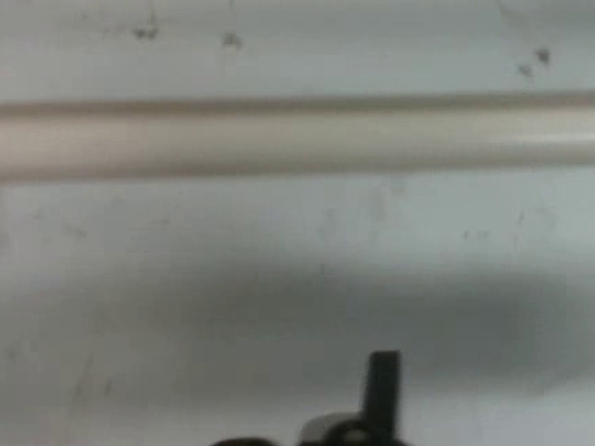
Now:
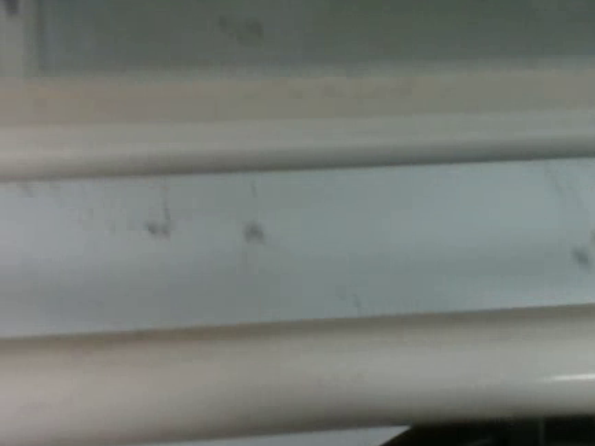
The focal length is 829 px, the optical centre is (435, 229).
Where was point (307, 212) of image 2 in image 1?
[273, 16]
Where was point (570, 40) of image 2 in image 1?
out of view
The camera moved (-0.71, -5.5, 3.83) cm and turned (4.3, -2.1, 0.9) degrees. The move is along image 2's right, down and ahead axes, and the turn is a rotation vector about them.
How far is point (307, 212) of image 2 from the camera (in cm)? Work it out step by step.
Match in image 1: (273, 16)
Lens distortion: small
With the camera's turn undone = (273, 16) rotated by (-4.3, 2.1, -0.9) degrees = (304, 85)
Parallax in y = 85 - 212 = -127 px
Pixels from centre = 85 - 229 = -144 px
Depth = (focal length * move down - pixels from centre * move ahead) / parallax = (829 * (-5.5) - (-144) * 3.83) / (-127) = (-4559.5 - (-551.52)) / (-127) = -4007.98 / (-127) = 31.6 cm
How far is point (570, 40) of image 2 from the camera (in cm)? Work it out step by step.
Match in image 1: out of view, so can't triangulate
Estimated depth ≈ 36.6 cm
